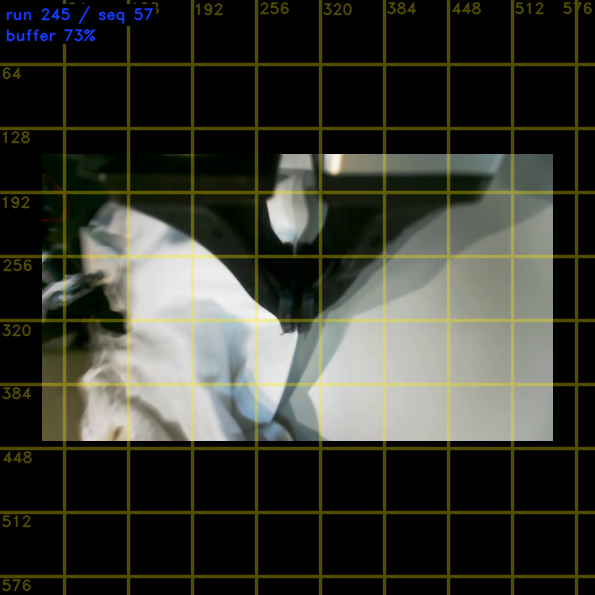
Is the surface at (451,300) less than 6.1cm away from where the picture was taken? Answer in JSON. {"value": false}
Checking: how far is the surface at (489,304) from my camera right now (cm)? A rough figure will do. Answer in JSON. {"value_cm": 9}
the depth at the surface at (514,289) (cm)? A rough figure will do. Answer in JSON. {"value_cm": 8}
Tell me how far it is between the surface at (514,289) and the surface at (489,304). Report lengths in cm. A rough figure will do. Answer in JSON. {"value_cm": 1}
